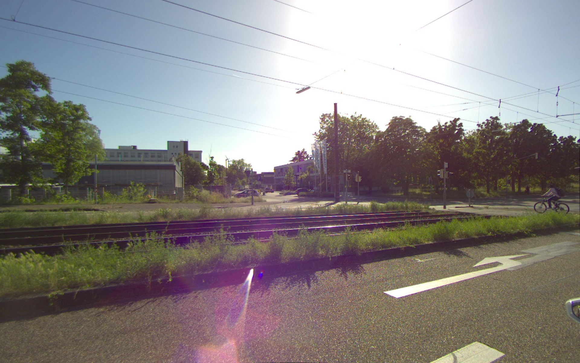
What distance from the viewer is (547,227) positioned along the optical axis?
10.6 metres

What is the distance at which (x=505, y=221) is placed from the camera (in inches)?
389

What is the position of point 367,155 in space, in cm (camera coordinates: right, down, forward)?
(1281, -454, 5048)

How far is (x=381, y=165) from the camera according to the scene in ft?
152

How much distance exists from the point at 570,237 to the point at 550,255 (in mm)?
3363

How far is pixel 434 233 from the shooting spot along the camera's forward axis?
765 centimetres

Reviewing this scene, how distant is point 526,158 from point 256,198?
180 ft

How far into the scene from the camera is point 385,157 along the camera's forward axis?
47.3m

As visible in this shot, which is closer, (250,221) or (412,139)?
(250,221)

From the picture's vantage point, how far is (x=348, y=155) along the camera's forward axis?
65.2 metres

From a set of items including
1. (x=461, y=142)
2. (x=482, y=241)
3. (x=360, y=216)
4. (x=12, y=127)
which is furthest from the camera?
(x=461, y=142)

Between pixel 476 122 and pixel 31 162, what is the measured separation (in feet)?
206

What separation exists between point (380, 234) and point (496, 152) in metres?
54.4

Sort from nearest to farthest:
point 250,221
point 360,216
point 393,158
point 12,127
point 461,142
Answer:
1. point 250,221
2. point 360,216
3. point 12,127
4. point 393,158
5. point 461,142

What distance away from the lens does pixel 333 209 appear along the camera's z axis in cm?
1574

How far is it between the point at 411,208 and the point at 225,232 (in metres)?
13.8

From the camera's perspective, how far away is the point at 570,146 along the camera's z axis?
69.4 m

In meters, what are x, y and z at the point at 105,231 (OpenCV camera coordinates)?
(-5.23, 1.28, 8.32)

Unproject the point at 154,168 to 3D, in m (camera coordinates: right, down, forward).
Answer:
(-20.14, -2.06, 43.36)

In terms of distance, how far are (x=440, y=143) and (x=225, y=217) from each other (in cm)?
4085

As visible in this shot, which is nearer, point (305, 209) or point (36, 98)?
point (305, 209)

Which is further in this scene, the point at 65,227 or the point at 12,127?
the point at 12,127

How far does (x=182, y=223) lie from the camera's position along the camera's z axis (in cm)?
1081
